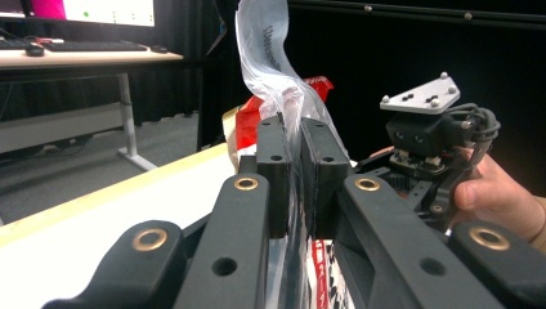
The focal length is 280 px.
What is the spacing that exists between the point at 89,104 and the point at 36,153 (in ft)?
1.480

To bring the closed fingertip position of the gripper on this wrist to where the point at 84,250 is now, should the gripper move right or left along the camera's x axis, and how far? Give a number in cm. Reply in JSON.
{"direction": "left", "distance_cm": 25.3}

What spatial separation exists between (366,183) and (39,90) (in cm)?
219.1

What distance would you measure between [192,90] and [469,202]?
267.6cm

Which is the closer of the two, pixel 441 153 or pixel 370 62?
pixel 441 153

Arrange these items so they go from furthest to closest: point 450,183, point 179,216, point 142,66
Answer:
point 142,66, point 179,216, point 450,183

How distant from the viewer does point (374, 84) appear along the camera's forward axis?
0.899 meters

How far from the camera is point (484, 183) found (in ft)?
0.749

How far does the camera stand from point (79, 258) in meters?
0.352

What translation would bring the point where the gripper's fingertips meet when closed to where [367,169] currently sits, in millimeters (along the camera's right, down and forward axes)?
(85, 18, 157)

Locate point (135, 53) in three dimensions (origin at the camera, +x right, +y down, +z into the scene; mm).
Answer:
(-669, -495, 1355)

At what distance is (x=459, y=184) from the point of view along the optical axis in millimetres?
220

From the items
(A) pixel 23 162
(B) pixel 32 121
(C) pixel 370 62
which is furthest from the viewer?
(A) pixel 23 162

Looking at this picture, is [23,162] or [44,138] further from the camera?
[23,162]

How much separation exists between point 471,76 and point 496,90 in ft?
0.225

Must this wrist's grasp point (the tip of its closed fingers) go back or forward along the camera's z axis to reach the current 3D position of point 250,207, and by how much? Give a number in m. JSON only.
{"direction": "back", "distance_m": 0.039}

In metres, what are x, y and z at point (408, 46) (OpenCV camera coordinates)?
(0.403, -0.321, 0.826)

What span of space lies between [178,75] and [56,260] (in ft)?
7.716

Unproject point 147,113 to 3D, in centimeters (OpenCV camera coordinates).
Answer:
(-107.2, -34.9, 237.6)

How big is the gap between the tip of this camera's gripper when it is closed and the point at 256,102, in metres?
0.277

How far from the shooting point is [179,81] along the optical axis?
250.8cm

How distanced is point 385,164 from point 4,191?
1929mm

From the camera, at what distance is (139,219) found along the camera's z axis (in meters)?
0.429

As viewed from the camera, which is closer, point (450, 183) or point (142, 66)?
point (450, 183)

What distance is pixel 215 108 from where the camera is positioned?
1588 mm

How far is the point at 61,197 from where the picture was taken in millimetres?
1456

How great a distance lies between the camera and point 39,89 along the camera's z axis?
1.679 metres
